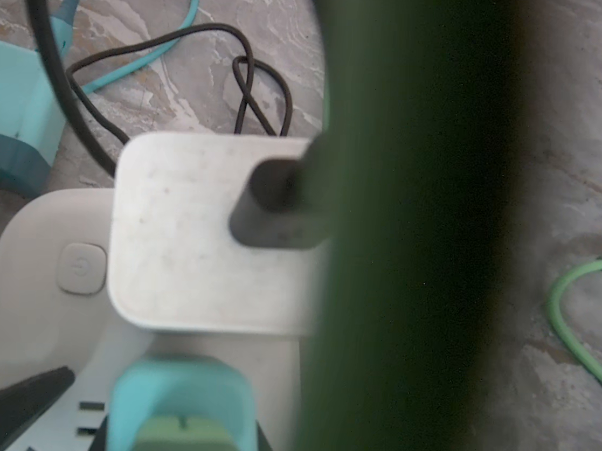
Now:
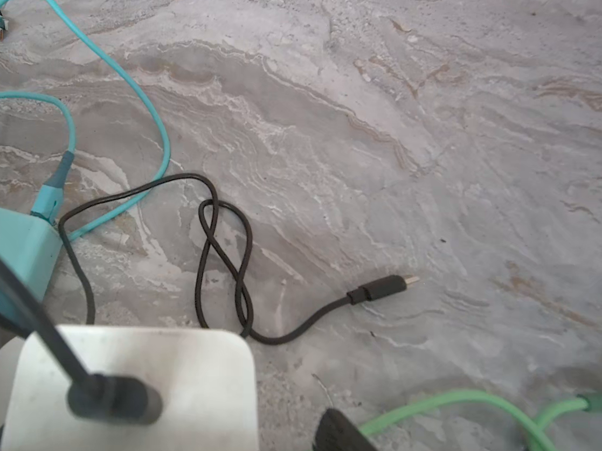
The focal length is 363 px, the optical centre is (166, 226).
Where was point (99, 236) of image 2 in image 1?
[117, 92]
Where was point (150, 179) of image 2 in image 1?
[175, 28]
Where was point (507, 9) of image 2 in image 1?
out of view
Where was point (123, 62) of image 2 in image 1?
out of view
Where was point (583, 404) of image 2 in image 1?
out of view
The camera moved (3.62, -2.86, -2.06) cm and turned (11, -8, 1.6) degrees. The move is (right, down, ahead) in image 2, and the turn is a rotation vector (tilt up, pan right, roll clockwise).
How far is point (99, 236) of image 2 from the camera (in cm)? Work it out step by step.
In image 1: (117, 92)
Lens distortion: small, but non-square pixels can throw off triangulation
Estimated depth ≈ 19.3 cm
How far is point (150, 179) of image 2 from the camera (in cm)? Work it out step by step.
In image 1: (175, 28)
Lens distortion: small, but non-square pixels can throw off triangulation
Estimated depth ≈ 20.3 cm
